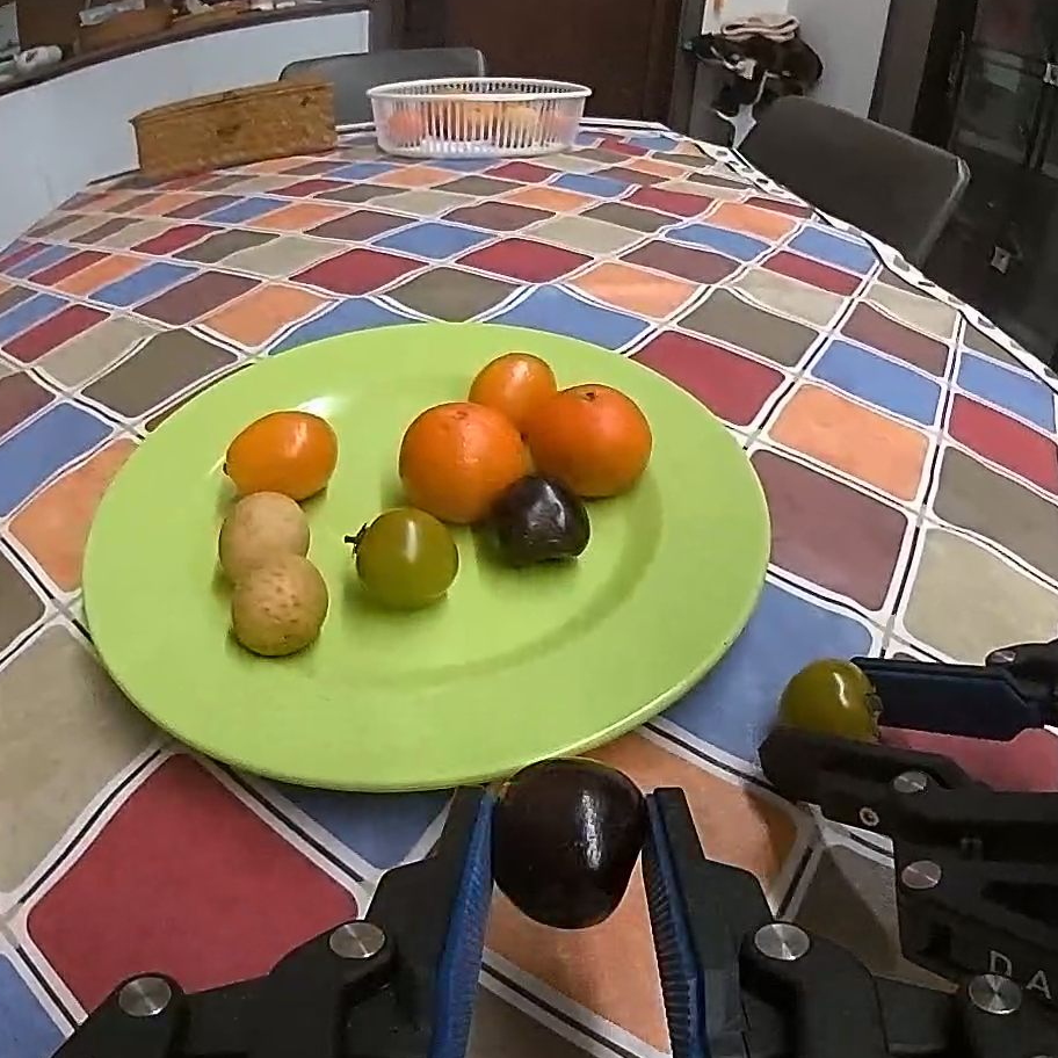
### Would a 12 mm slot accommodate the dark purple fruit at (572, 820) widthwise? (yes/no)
no

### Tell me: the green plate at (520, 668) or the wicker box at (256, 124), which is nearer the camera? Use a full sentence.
Comparing the green plate at (520, 668) with the wicker box at (256, 124), the nearer to the camera is the green plate.

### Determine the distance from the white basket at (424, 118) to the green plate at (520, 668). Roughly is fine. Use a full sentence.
A string stretched from the white basket at (424, 118) to the green plate at (520, 668) would measure 720 mm.

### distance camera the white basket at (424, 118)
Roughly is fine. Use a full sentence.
The white basket at (424, 118) sits 613 mm from the camera.

